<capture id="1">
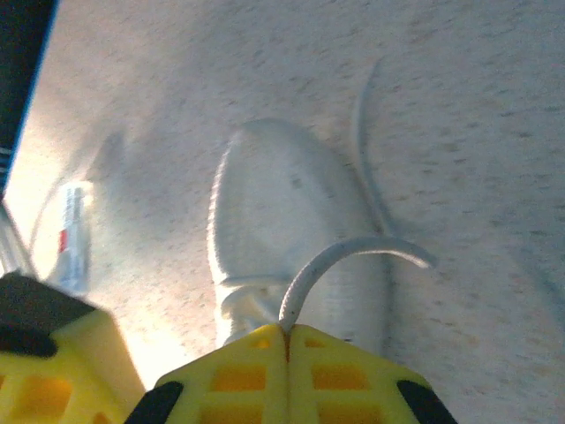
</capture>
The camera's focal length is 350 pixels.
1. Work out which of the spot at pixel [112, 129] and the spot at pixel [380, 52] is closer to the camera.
the spot at pixel [380, 52]
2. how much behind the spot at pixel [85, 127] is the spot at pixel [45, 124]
8.7 centimetres
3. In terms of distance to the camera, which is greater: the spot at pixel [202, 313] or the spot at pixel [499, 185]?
the spot at pixel [202, 313]
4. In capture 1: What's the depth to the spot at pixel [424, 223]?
16.7 centimetres
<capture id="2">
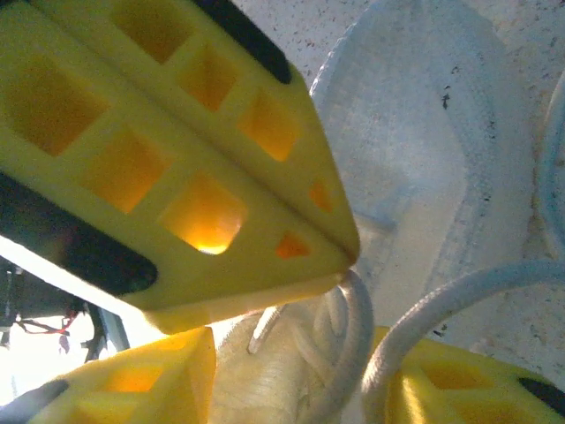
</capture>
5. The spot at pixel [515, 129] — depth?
12.2 centimetres
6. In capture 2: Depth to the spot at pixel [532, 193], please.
12.4 centimetres
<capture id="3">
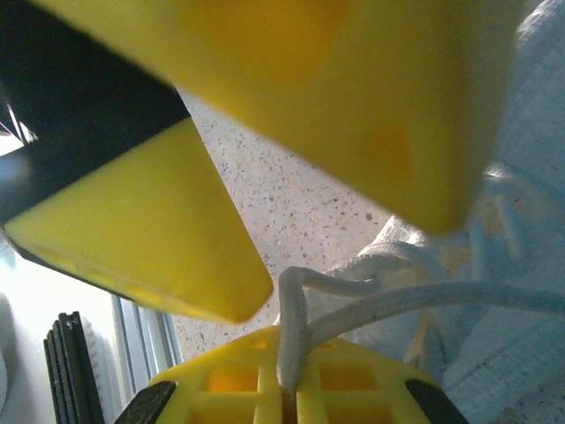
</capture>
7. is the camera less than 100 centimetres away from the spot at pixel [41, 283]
yes
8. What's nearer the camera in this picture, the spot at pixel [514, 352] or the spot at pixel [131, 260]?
the spot at pixel [131, 260]
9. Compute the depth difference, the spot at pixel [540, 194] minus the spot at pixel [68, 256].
3.3 centimetres
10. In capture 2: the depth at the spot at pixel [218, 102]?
6.2 centimetres
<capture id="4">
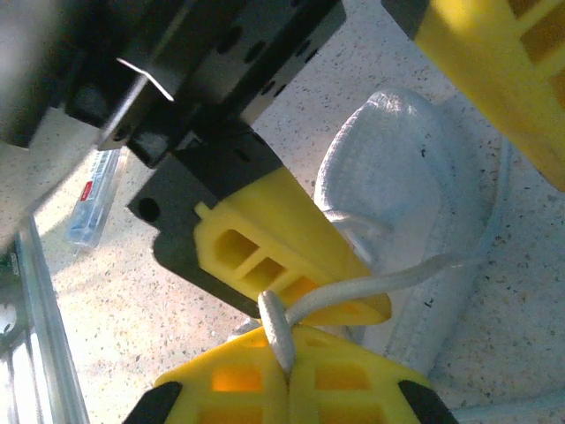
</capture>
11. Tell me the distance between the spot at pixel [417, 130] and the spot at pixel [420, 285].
8.4 centimetres
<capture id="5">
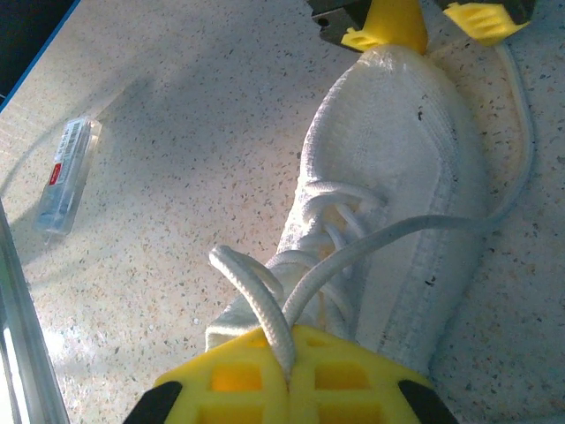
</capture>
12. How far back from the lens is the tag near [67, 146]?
35.4 centimetres
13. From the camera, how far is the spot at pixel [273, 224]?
22.0 centimetres
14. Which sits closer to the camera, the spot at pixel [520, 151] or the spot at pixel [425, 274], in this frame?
the spot at pixel [425, 274]
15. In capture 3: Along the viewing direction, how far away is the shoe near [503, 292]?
10.5 centimetres
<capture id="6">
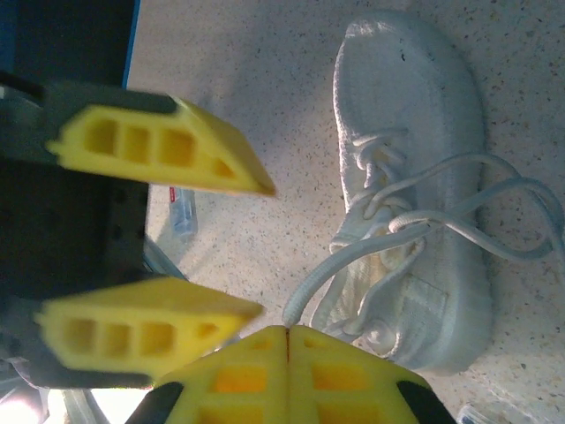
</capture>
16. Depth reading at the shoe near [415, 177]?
20.5 centimetres
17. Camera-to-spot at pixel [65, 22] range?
61.7 centimetres
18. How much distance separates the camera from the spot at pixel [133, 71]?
63.3 centimetres
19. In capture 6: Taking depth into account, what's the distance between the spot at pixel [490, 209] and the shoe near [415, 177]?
5.1 centimetres
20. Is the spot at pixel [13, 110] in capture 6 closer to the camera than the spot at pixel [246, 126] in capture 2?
no
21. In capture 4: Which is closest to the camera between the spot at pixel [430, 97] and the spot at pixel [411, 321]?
the spot at pixel [411, 321]
